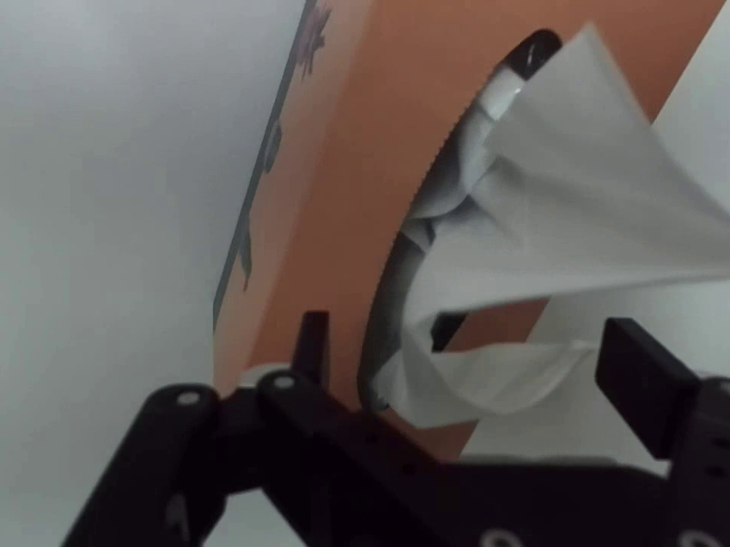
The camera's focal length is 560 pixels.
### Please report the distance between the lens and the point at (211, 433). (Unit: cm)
10.6 centimeters

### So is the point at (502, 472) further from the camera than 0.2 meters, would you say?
No

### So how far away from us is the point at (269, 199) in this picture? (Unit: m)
0.241 meters

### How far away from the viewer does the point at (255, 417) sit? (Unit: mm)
114 millimeters

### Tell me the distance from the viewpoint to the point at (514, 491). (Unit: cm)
8.9 centimeters

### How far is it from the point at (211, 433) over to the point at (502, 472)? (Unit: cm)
5.4 centimeters

